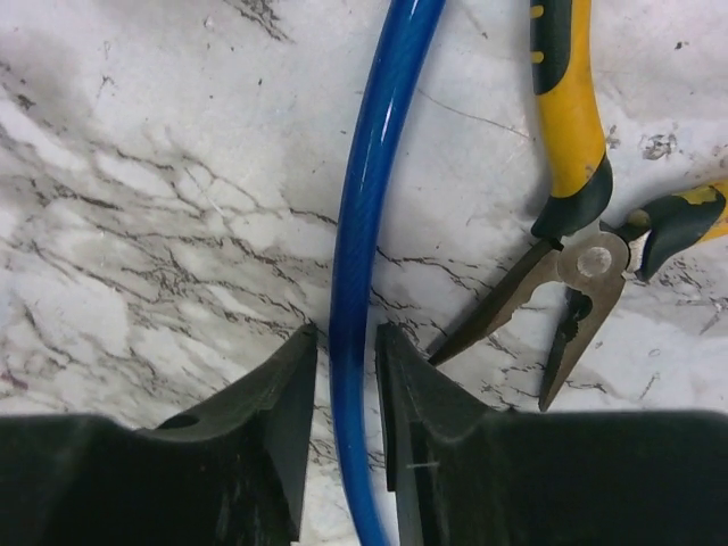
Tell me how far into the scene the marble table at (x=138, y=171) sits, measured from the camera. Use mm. 132
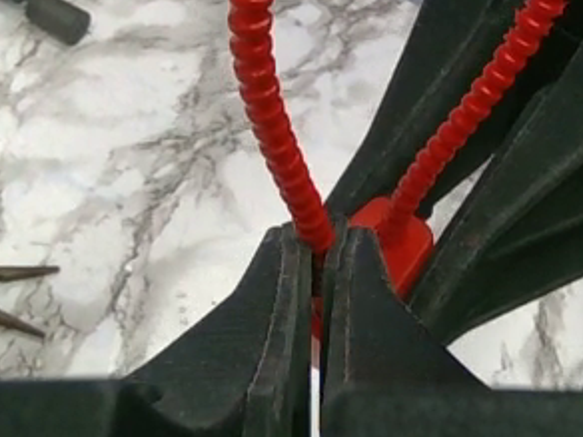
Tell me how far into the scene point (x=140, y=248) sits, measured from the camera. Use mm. 529
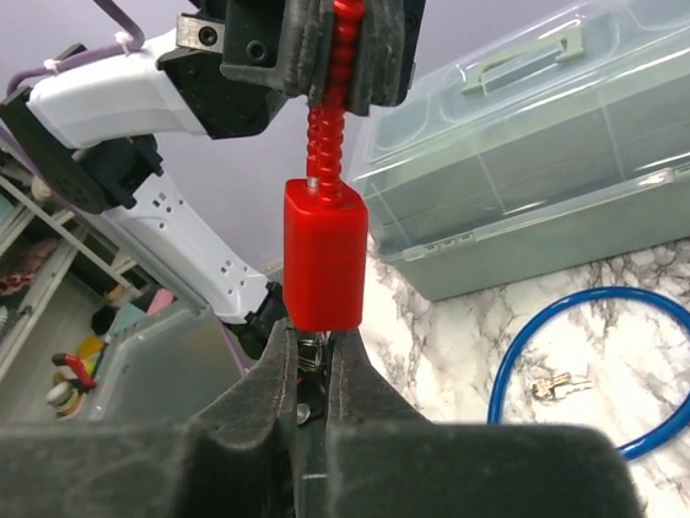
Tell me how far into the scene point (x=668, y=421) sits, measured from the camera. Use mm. 384
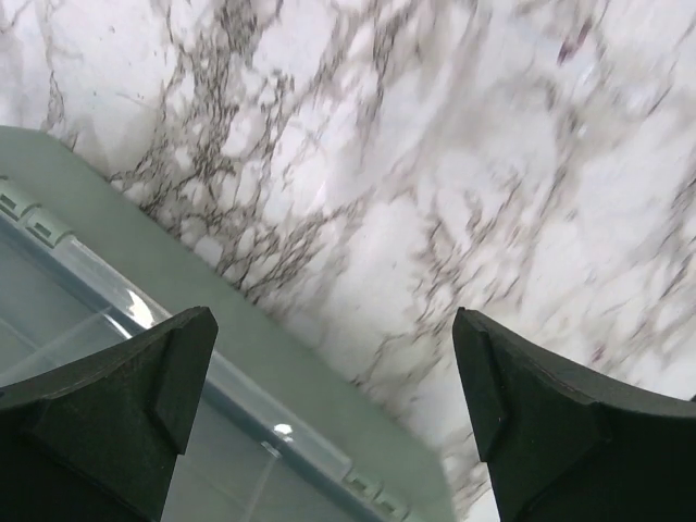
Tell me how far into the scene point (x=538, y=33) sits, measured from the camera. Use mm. 245
